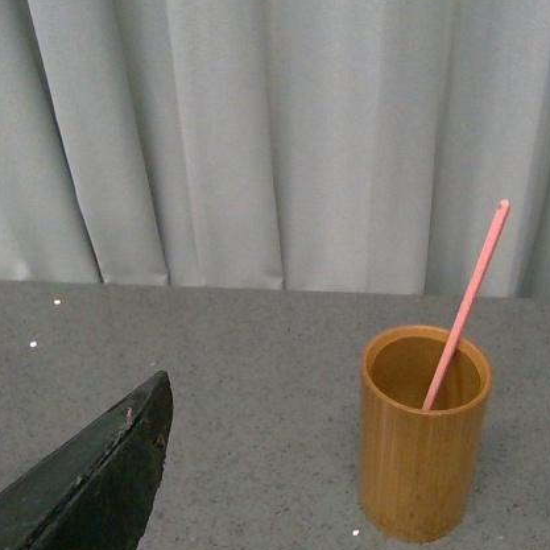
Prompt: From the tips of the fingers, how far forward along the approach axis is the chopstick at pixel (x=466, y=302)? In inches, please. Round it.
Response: 8in or so.

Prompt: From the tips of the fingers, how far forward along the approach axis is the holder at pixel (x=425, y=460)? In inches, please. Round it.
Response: 6in or so.

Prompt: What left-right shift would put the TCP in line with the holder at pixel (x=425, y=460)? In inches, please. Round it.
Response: I'd say 2in to the right.

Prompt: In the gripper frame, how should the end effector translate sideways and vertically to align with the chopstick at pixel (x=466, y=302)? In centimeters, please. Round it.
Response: You'd move 8cm to the right and 12cm down.

